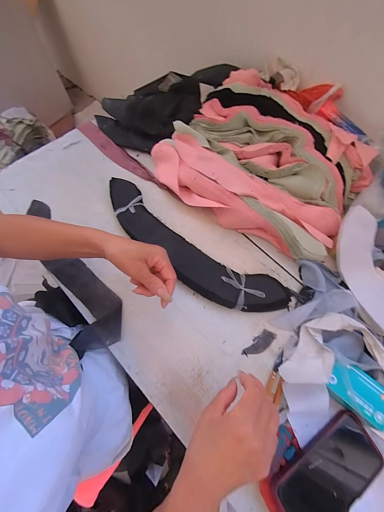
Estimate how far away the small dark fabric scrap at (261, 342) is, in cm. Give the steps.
Edge pixels: (246, 356), (271, 331)
Physical span: about 6.3 cm
Span in the image = sqrt((271 - 246)^2 + (356 - 331)^2) = 35 px
Focal length: about 210 px
Distance from the camera = focal length * physical span / span in the image = 210 * 6.3 / 35 = 37.8 cm
